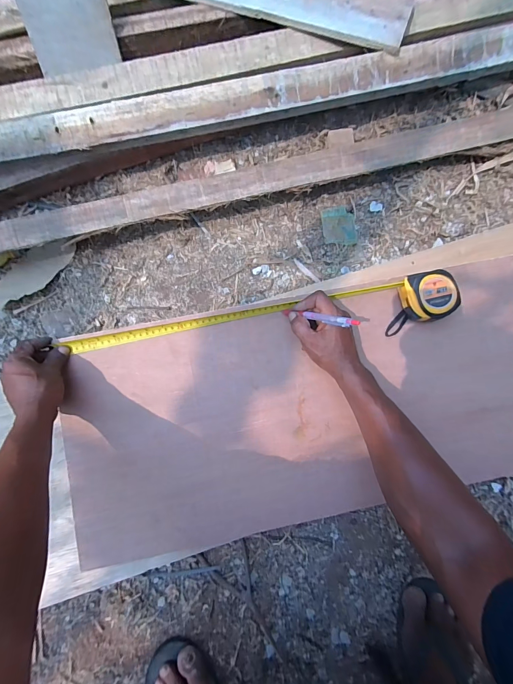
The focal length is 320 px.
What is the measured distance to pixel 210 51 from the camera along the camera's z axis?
0.544 m

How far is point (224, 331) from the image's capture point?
503 mm

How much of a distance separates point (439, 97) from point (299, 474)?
2.534 ft

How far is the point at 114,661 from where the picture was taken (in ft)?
1.554

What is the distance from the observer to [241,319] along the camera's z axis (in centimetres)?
50.4

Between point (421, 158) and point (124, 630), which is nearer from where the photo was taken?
point (124, 630)

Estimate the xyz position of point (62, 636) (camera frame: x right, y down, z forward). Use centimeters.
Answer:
(-29.1, 44.3, 48.1)

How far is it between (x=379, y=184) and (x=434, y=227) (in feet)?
0.438

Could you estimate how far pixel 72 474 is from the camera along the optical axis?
0.478 meters

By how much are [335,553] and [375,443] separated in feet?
0.766

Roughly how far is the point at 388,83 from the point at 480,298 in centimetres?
40.3

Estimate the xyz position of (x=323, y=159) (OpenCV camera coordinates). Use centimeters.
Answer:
(11.6, -31.5, 55.3)

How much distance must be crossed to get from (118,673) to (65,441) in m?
0.350

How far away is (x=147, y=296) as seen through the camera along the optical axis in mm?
574

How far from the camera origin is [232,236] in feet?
1.944

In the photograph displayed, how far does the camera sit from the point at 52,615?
48.3 centimetres

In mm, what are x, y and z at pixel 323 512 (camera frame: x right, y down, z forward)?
(103, 263, 496)

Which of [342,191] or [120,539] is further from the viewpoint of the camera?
[342,191]

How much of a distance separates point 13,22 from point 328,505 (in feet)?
3.061

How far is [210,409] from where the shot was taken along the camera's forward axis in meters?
0.496

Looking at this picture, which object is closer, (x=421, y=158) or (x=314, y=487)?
(x=314, y=487)
